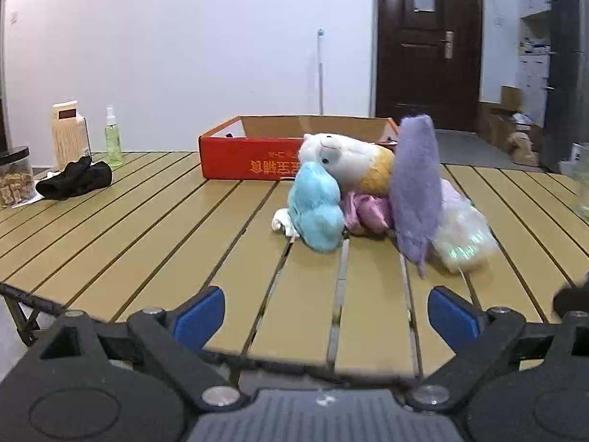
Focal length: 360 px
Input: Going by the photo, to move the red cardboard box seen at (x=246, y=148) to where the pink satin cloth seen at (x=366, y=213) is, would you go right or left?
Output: right
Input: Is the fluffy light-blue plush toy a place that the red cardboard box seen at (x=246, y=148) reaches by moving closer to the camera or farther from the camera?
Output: closer
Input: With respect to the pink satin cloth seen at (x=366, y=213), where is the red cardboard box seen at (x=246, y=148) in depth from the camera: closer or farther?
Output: farther
